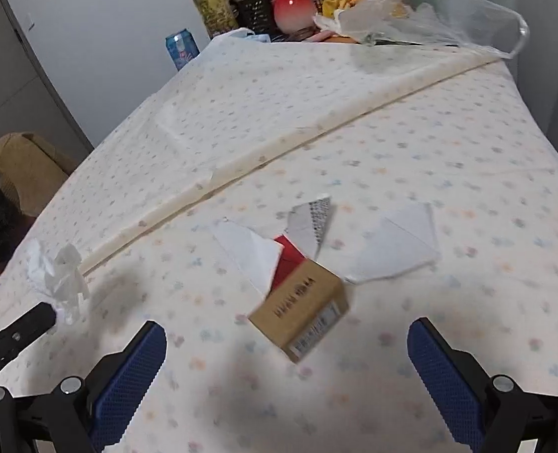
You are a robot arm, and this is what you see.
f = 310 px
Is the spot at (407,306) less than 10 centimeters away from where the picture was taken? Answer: no
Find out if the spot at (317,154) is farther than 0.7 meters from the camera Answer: no
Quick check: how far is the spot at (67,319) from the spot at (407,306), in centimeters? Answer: 21.5
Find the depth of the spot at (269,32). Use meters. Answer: 0.691
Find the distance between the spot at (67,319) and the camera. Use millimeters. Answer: 162
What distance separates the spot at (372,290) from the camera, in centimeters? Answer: 17.3
